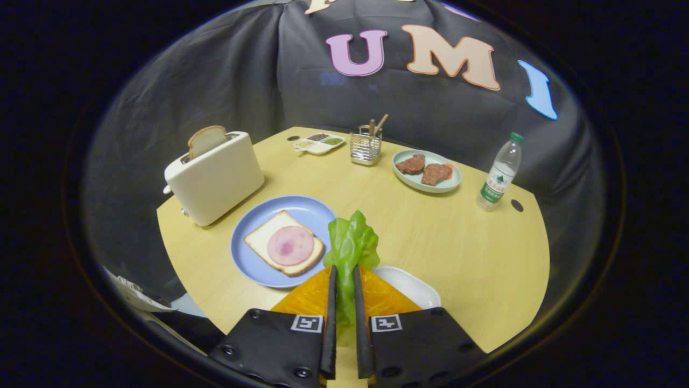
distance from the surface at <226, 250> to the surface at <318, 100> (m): 0.841
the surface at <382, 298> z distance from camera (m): 0.093
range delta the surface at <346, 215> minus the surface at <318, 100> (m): -0.372
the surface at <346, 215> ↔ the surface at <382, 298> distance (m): 0.284
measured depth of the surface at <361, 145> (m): 0.475
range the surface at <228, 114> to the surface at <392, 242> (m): 1.002
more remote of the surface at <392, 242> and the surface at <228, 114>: surface at <228, 114>
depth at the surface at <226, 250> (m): 0.291
